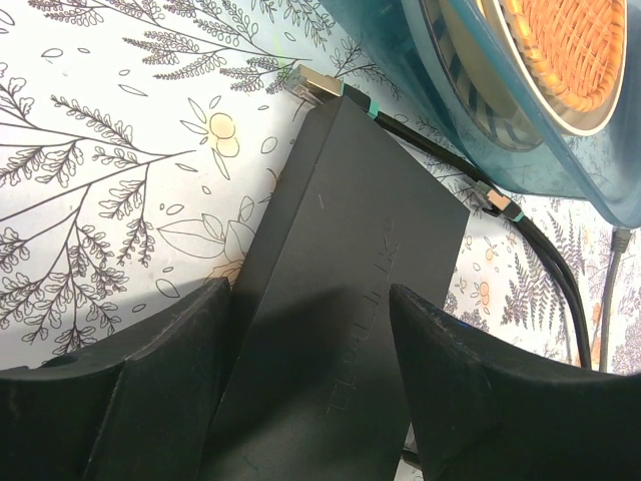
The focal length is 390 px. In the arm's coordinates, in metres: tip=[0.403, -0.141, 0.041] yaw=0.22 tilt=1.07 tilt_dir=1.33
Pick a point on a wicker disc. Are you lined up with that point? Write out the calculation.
Wicker disc: at (568, 40)
Spot straight below the gripper: (309, 291)
Offset right in the image ≈ 0.168 m
Offset up in the image ≈ 0.141 m
Image right, in the arm's axes = (cos(yaw), sin(yaw)) = (cos(0.22), sin(0.22)) = (0.976, 0.218)
Image up, in the arm's axes = (-sin(yaw), cos(yaw)) = (-0.218, 0.976)
Move = offset right × image right + offset up × image up = 0.168 × (0.976, 0.218) + 0.141 × (-0.218, 0.976) = (0.133, 0.174) m
Target = tip + move = (0.403, -0.141) + (0.133, 0.174) = (0.536, 0.033) m
Distance to move = √(0.133² + 0.174²) = 0.219 m
Lined up (within 0.02 m)? 0.219 ≥ 0.02, so no
